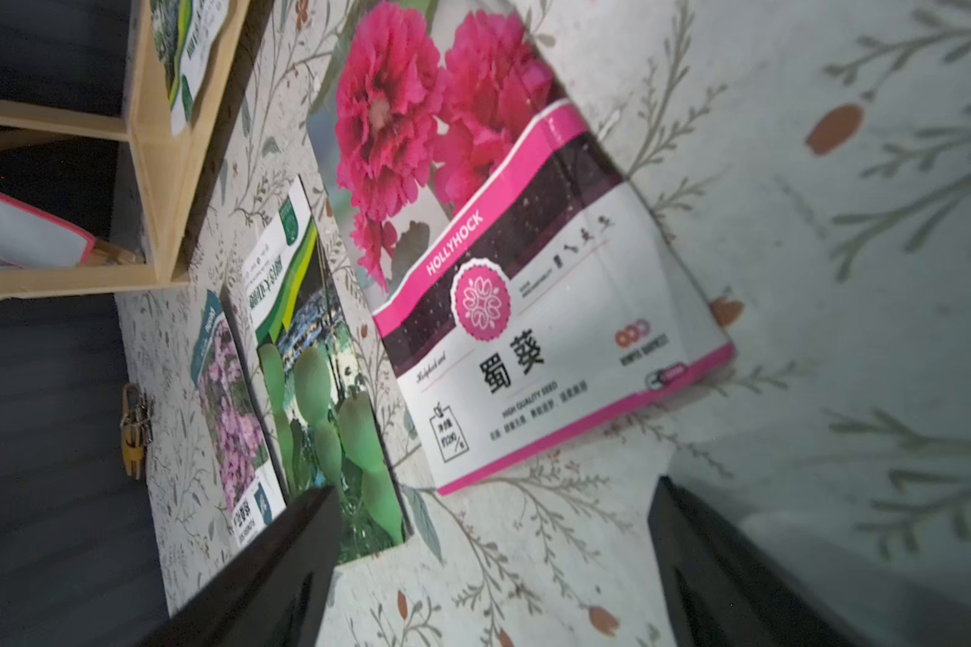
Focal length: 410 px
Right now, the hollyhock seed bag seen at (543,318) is 0.047 m from the gripper tips.
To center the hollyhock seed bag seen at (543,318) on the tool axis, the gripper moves 0.012 m to the right and 0.025 m up.
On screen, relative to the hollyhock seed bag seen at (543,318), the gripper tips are lower.
